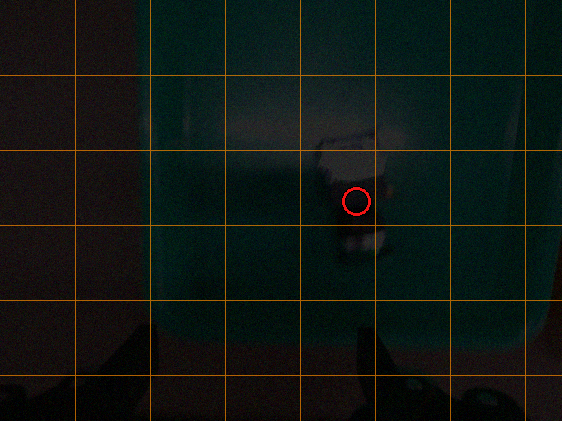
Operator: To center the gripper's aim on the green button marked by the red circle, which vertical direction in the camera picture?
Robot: up
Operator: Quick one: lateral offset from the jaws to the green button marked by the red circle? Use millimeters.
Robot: right 54 millimeters
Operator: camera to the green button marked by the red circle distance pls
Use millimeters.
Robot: 198 millimeters
